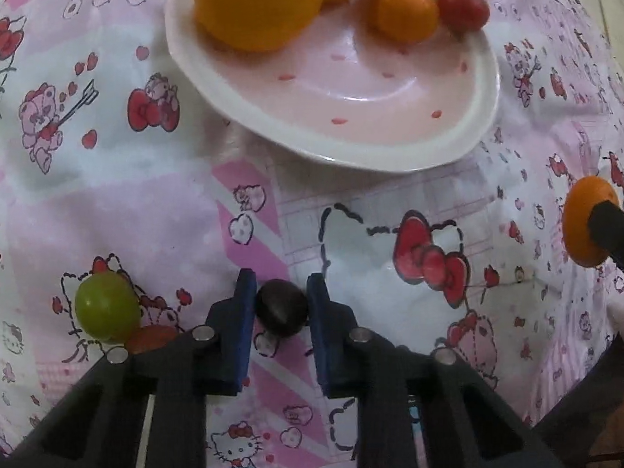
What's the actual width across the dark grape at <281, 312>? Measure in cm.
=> 2.5cm
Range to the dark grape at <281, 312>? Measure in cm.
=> 11.2cm
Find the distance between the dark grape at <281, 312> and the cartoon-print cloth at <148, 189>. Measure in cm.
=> 8.0cm
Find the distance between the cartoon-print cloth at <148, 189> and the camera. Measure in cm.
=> 11.9cm
